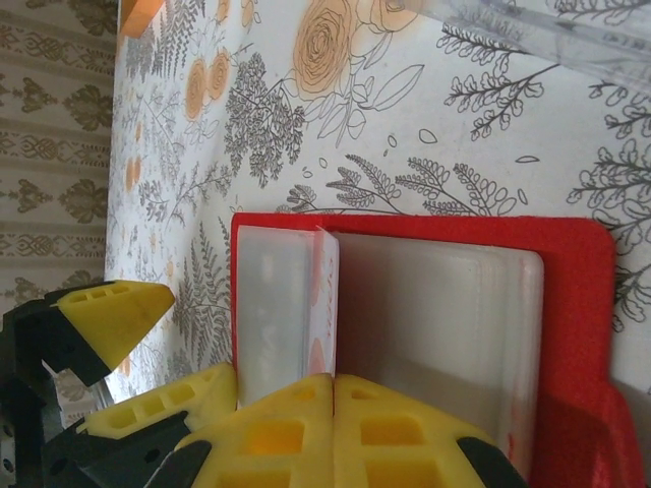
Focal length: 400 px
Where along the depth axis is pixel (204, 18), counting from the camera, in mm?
254 mm.
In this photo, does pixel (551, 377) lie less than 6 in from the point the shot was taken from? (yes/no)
yes
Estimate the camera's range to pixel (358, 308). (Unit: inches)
Roughly 4.5 in from the viewpoint.
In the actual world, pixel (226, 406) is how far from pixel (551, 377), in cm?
Around 14.3 cm.
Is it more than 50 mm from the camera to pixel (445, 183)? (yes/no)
yes
